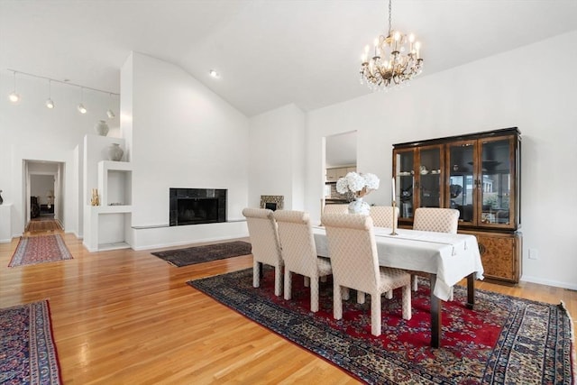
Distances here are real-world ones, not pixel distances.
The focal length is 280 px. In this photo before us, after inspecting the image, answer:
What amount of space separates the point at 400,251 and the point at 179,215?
5.29 m

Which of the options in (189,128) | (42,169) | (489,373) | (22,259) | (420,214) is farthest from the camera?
(42,169)

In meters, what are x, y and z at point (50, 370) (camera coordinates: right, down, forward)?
(-1.48, 1.11, 1.77)

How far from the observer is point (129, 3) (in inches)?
162

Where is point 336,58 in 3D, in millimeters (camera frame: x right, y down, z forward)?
(793, -2207, 4680)

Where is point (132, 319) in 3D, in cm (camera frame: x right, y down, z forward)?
(-138, 112, 251)

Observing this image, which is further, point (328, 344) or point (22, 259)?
point (22, 259)

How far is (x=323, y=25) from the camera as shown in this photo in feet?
13.6

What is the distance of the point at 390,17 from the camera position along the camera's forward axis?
3.66m

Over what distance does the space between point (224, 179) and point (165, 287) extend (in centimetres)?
400

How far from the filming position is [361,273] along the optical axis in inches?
88.6

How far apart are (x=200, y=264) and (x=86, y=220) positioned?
316 centimetres

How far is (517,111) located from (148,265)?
5530 millimetres

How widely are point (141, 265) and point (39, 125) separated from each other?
18.4 feet

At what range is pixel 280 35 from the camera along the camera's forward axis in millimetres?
4594

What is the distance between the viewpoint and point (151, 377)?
1718mm

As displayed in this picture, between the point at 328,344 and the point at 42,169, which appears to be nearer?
the point at 328,344

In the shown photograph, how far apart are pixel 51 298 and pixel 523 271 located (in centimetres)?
550

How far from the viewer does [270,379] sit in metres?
1.70

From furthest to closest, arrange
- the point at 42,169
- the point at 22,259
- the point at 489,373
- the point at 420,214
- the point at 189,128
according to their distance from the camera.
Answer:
the point at 42,169 > the point at 189,128 > the point at 22,259 > the point at 420,214 > the point at 489,373

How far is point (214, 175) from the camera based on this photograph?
271 inches

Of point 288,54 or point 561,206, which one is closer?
point 561,206

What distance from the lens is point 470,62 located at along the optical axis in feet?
13.1
